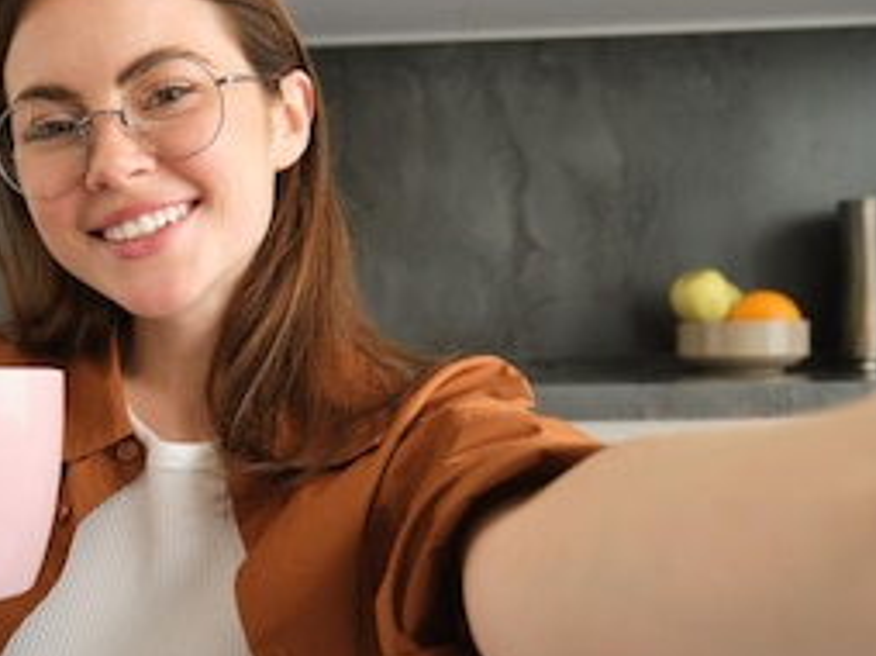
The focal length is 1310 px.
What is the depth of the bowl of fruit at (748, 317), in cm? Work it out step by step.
Edge pixels: (674, 327), (811, 327)
Actual span ≈ 18.6 cm
Apparent span = 811 - 674 = 137 px
Distance = focal length × actual span / apparent span = 1310 × 18.6 / 137 = 177.9 cm
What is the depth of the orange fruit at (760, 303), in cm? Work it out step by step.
Edge pixels: (726, 318), (804, 315)
Actual span ≈ 10.7 cm
Apparent span = √((804 - 726)² + (318 - 315)²) = 78 px
Distance = focal length × actual span / apparent span = 1310 × 10.7 / 78 = 179.7 cm
